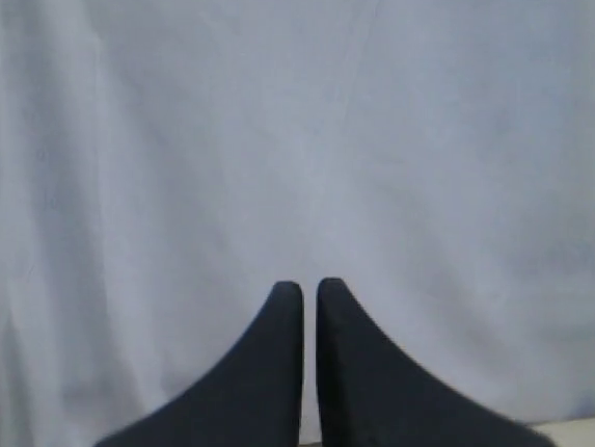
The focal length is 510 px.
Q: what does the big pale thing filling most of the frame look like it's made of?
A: It looks like it's made of fabric.
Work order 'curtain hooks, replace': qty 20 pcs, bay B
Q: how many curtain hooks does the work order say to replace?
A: The work order says to replace 20 pcs.
Q: From where this photo was taken, how far away is the white curtain located at x=291, y=125? Report lengths in centimeters. Tell me briefly.
A: Somewhere near 66 centimeters.
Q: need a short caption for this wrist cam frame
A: Gripper facing a pale hanging cloth
Q: what is distance of pixel x=222, y=159 to the camera
Report lengths in centimeters. Tell me briefly.
A: 68 centimeters or so.
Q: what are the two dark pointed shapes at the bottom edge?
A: the gripper's fingers
